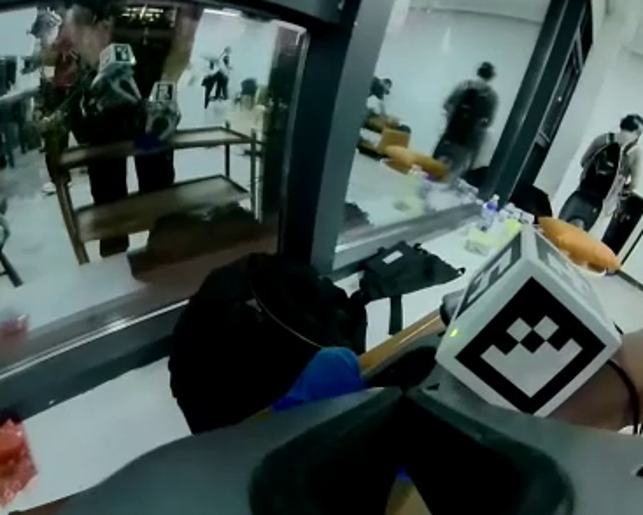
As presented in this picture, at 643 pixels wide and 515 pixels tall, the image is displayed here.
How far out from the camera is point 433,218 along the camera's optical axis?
1232 mm

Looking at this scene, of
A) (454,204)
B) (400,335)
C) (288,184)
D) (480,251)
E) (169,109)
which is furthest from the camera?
(454,204)

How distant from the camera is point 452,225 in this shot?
1.27 m

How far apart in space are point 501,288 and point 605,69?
10.242 feet

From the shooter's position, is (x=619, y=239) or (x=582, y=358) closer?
(x=582, y=358)

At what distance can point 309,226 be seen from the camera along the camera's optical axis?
1.914 ft

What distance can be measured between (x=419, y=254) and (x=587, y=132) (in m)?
2.44

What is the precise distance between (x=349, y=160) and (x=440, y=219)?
90.8 centimetres

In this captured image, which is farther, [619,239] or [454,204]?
[619,239]

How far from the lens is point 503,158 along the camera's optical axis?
1470 millimetres

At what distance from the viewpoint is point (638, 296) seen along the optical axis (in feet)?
5.43

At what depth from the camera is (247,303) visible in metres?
0.50

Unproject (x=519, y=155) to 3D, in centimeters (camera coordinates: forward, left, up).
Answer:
(141.4, -131.8, 73.9)

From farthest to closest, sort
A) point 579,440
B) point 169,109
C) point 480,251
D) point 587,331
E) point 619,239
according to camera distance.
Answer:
point 619,239 → point 480,251 → point 169,109 → point 587,331 → point 579,440

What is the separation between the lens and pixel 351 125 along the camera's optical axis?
47.7cm

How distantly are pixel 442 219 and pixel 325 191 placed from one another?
94.0 centimetres

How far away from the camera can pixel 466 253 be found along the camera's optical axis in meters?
1.09

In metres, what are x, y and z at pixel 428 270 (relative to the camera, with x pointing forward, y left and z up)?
(0.834, -0.355, -0.044)

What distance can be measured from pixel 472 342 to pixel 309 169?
49.0cm

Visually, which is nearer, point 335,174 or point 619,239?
point 335,174

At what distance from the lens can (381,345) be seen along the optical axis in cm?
26.9

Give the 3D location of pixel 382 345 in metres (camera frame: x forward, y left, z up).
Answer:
(0.268, -0.062, -0.095)

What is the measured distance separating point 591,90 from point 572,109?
279mm
